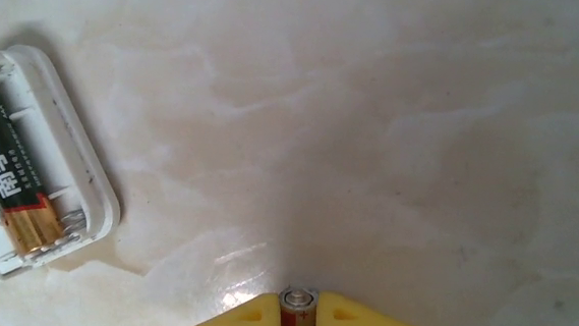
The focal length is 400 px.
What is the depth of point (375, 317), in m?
0.077
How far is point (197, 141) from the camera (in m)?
0.095
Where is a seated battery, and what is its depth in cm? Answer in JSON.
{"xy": [42, 198], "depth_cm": 10.0}
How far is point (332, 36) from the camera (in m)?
0.082
